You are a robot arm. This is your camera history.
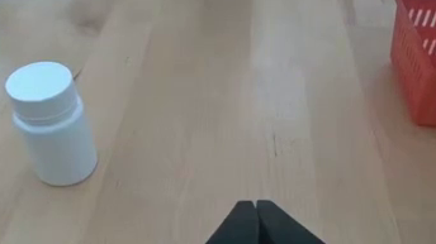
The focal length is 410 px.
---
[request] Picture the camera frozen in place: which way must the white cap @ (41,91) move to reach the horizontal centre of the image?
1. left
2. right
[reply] 2
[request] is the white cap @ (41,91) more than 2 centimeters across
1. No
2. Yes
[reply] 2
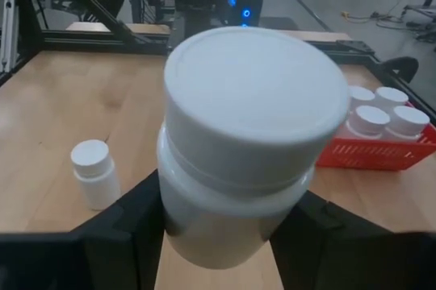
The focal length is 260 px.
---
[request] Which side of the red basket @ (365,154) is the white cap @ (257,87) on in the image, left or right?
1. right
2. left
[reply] 2
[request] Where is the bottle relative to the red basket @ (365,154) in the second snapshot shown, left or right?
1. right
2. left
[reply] 2
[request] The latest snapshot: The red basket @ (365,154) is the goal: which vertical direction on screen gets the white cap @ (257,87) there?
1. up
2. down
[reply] 2
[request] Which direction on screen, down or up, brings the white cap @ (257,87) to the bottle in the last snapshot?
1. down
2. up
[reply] 1
